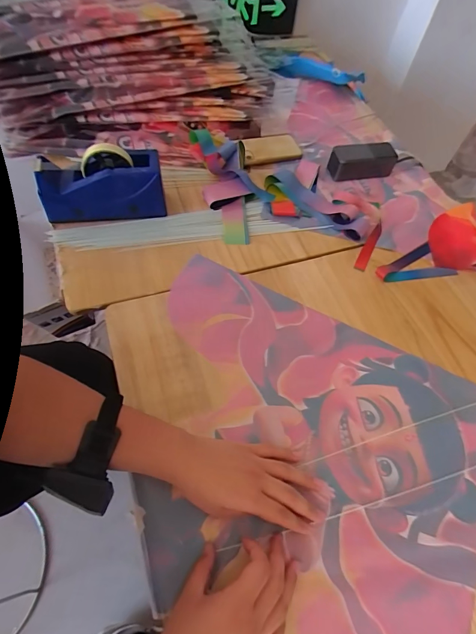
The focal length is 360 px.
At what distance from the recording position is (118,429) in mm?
395

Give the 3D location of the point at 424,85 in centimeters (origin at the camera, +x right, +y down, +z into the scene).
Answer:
(70.3, -87.3, 136.5)

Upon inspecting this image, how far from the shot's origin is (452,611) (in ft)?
1.316

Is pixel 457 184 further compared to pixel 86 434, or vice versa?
pixel 457 184

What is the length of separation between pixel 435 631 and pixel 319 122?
0.919 metres

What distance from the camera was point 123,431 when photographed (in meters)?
0.400

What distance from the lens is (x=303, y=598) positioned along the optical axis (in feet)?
1.314

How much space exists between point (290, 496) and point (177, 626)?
0.166 metres

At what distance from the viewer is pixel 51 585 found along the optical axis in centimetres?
78.5

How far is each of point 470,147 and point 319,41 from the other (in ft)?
2.966

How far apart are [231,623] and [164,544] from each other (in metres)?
0.117

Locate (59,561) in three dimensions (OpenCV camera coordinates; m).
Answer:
(-0.399, 0.549, 0.812)

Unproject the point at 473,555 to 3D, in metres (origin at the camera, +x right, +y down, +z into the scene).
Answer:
(0.281, 0.285, 0.432)

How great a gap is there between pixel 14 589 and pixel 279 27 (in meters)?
1.518

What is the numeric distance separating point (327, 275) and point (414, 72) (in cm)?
116.6

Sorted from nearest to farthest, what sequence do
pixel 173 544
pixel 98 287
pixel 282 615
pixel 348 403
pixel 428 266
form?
pixel 282 615 < pixel 173 544 < pixel 348 403 < pixel 98 287 < pixel 428 266

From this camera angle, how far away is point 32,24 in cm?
69.2

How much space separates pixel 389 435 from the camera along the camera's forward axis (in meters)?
0.496

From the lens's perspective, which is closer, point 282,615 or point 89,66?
point 282,615

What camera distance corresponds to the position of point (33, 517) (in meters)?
0.844

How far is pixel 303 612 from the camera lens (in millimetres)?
394

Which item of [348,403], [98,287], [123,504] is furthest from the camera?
[123,504]

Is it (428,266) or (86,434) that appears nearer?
(86,434)
